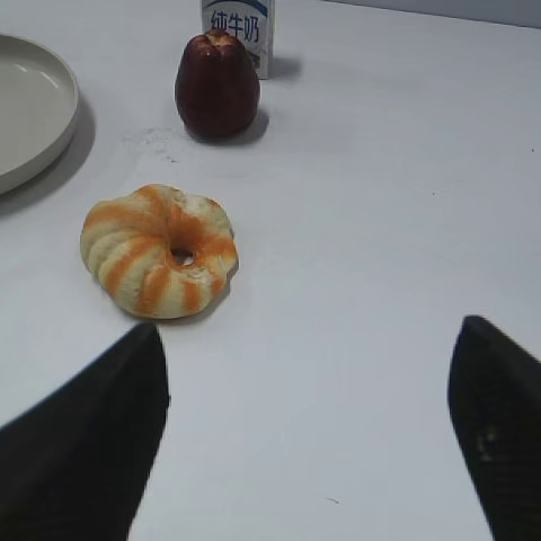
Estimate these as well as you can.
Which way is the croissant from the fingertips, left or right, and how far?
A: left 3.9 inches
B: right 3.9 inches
A
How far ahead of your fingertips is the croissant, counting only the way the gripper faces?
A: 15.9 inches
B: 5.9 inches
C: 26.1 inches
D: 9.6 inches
D
